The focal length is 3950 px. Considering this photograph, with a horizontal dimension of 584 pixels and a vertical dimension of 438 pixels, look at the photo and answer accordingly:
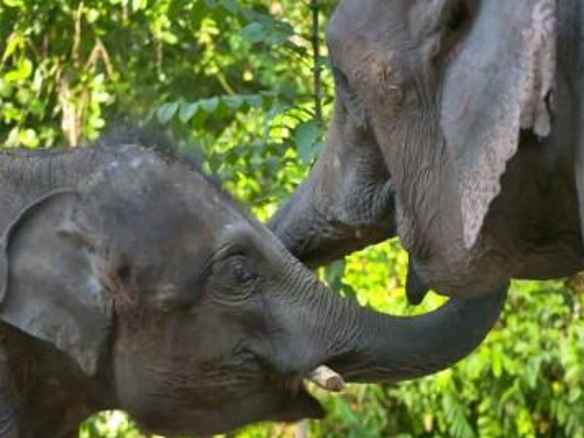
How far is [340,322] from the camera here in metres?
7.40

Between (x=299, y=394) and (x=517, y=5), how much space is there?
3.30 m

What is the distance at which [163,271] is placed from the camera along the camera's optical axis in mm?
7278

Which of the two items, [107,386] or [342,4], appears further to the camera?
[107,386]

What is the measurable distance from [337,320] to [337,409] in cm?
592

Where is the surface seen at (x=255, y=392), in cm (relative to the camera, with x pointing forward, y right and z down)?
(737, -7, 32)

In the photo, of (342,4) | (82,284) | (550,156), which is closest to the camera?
(550,156)

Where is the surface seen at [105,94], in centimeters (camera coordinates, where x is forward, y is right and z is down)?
(1389, -66, -44)

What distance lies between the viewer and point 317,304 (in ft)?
24.2

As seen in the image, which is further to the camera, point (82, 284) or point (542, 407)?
point (542, 407)

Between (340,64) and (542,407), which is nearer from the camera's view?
(340,64)

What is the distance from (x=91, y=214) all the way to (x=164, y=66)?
7.86m

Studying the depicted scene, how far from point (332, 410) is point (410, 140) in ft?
27.9

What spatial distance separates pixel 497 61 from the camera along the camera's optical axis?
13.9ft

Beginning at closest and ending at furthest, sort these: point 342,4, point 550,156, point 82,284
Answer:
1. point 550,156
2. point 342,4
3. point 82,284

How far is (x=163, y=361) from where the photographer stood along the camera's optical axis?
24.0 ft

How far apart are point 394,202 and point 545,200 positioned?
124 centimetres

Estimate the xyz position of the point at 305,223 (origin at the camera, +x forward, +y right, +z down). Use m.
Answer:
(6.47, 0.02, 0.01)

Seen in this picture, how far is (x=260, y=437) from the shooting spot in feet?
46.0

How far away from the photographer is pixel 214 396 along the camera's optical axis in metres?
7.35

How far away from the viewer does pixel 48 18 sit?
14.4 m

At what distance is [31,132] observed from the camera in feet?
46.0

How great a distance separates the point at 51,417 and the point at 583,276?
6261mm
